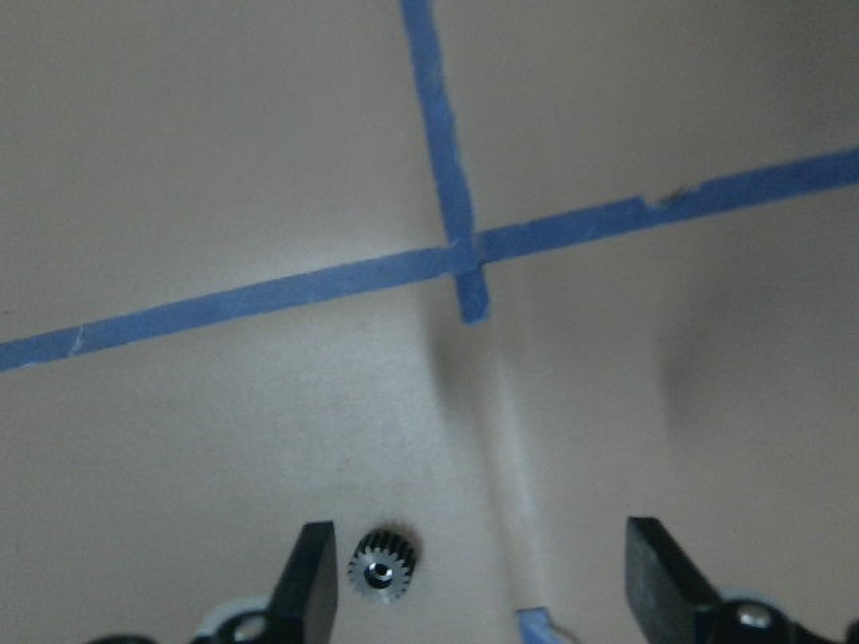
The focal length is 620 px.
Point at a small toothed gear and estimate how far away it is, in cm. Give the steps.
Location: (383, 562)
Endpoints: (368, 599), (395, 535)
Size in pixels = √((395 - 368)² + (599 - 535)²) = 69 px
Actual size ≈ 2.3 cm
Distance from the camera = focal length · actual size / size in pixels = 620 · 2.3 / 69 = 20.7 cm
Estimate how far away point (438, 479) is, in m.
0.211
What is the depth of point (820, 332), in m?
0.185
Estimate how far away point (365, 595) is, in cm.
21.4
